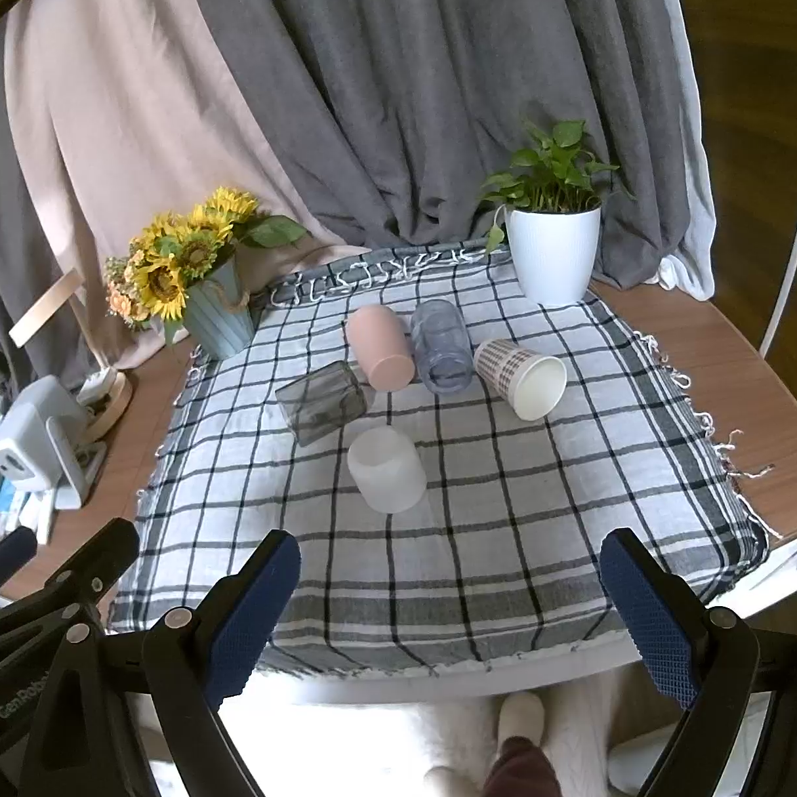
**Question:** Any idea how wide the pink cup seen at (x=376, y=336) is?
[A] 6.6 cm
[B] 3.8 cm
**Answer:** A

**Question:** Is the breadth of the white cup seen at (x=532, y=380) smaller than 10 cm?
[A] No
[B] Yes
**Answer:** B

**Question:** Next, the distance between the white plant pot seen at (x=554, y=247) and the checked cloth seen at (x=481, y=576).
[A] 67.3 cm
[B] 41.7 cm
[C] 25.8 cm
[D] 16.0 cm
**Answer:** B

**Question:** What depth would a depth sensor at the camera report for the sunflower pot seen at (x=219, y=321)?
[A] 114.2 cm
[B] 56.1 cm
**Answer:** B

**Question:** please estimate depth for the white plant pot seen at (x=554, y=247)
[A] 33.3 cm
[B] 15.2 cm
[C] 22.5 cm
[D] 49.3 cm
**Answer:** D

